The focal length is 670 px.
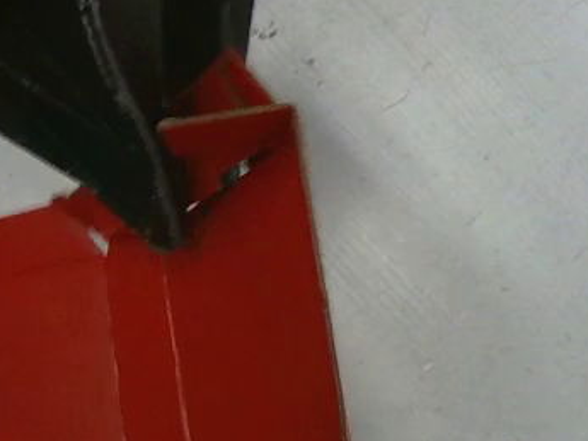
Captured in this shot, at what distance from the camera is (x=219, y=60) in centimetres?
15.7

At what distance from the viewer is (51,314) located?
0.225 metres

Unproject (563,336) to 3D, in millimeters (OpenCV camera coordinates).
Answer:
(121, 52, 290)

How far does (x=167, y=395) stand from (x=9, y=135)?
8.9 cm

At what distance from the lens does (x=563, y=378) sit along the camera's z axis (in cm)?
28.8

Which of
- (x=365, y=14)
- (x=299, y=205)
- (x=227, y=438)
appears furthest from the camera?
(x=365, y=14)

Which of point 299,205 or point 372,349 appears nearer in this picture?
point 299,205

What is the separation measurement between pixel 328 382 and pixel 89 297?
103 mm

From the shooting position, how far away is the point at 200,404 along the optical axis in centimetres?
19.6

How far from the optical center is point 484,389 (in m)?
0.289

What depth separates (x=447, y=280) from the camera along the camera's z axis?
29.6 centimetres

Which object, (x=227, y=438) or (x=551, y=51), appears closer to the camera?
(x=227, y=438)

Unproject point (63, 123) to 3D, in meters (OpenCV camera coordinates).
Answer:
(-0.049, -0.021, 0.151)

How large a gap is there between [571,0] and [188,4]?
23.0 cm

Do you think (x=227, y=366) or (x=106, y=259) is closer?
(x=227, y=366)

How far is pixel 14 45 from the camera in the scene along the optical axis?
0.139 m

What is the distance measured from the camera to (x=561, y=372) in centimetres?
28.8

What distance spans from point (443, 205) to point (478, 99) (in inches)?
2.06

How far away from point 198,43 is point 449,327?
18.7 cm

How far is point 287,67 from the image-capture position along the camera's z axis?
31.2 cm

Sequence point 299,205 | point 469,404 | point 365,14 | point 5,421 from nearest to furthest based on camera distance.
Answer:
point 299,205
point 5,421
point 469,404
point 365,14

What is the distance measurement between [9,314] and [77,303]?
23mm

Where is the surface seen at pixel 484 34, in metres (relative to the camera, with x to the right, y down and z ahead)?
(0.090, -0.087, 0.309)
